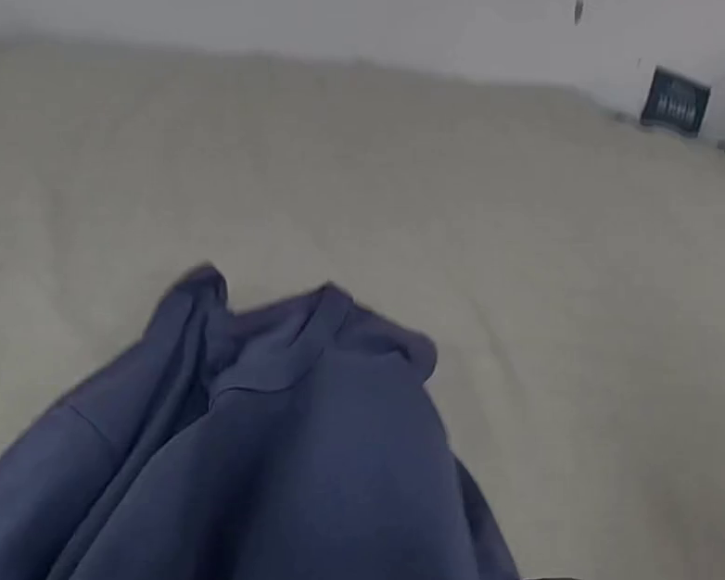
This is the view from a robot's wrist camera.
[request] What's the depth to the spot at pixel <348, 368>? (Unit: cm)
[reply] 25.5
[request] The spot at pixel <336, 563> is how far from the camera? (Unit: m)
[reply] 0.173
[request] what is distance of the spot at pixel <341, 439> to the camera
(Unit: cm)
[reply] 21.1
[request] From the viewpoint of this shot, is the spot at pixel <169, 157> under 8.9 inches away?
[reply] no
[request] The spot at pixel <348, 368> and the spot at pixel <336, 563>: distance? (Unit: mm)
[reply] 102
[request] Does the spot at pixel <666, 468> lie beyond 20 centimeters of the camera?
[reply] yes
